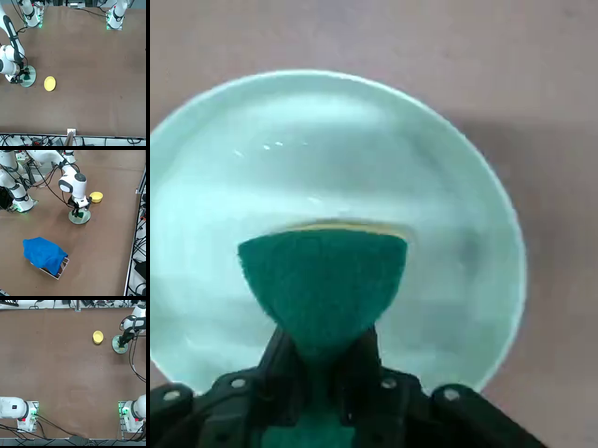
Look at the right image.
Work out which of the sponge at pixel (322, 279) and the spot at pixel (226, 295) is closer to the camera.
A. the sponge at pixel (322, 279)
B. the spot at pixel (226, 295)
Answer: A
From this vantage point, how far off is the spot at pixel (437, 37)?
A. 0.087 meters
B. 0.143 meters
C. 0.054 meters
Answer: B
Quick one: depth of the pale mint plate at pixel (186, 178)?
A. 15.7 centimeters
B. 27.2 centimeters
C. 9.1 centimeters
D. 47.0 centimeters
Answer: A
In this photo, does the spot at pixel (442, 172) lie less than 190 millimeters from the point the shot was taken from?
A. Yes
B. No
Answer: A
